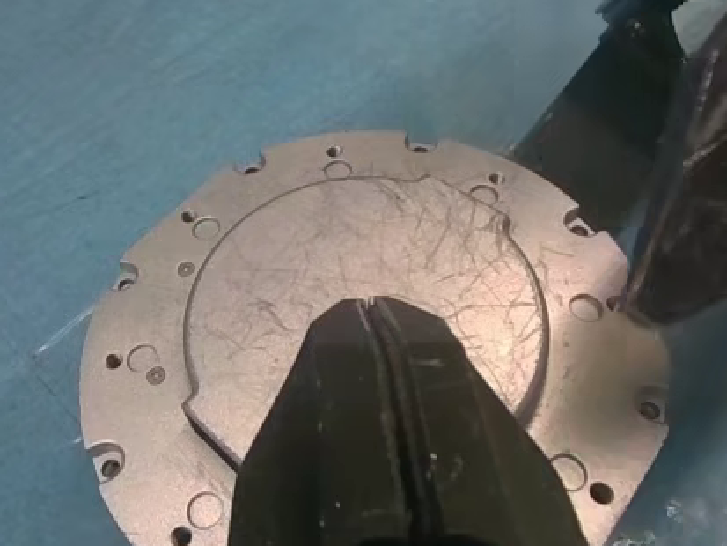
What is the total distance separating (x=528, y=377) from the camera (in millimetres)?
110

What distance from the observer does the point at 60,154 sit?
0.687 feet

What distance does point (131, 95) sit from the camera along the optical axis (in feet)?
0.73

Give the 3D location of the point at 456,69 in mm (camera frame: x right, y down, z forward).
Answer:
(29, -63, 218)

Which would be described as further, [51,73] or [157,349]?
[51,73]

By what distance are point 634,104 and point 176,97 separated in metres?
0.14

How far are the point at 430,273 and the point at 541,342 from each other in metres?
0.02

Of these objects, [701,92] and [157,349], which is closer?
[701,92]

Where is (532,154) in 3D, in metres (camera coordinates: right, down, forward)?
(0.041, -0.029, 0.173)

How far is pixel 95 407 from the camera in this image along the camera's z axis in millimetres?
110

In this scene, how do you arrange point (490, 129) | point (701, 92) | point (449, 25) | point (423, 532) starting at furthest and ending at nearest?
point (449, 25) > point (490, 129) > point (701, 92) > point (423, 532)

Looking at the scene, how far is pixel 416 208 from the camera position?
126mm

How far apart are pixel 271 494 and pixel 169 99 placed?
0.599ft

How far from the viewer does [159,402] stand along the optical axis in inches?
4.32

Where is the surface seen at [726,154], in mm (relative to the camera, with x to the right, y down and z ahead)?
(42, -14, 84)

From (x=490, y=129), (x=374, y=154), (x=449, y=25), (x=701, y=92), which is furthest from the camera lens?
(x=449, y=25)

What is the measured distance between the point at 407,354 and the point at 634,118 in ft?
0.36

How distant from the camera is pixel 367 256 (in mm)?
120

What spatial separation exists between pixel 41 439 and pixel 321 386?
0.10 m

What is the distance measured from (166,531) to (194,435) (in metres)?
0.01

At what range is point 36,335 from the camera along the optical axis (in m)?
0.17

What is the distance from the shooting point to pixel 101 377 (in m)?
0.11

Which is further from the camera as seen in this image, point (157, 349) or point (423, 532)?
point (157, 349)
